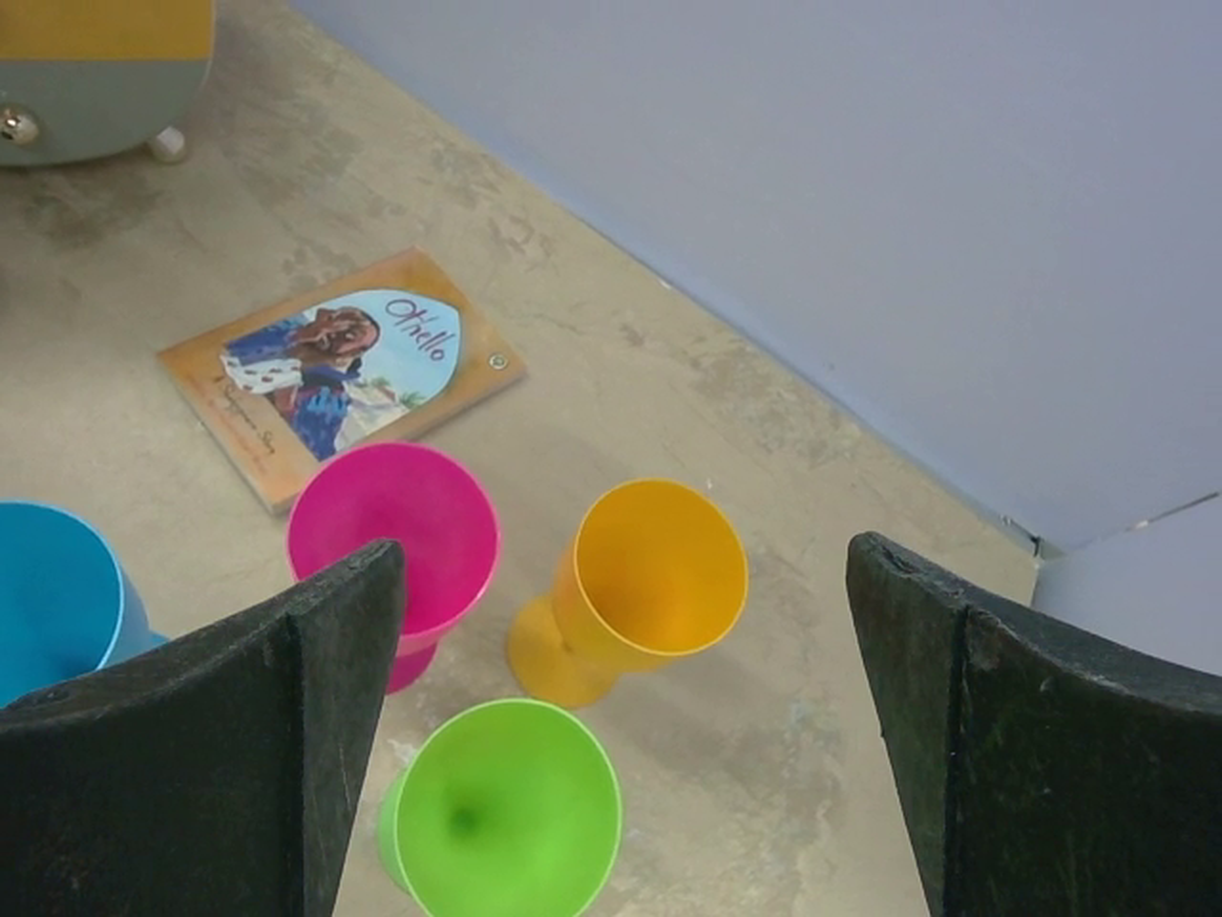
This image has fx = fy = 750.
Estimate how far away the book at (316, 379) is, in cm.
51.5
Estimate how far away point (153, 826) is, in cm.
7.2
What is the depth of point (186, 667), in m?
0.09
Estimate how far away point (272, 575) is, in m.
0.43
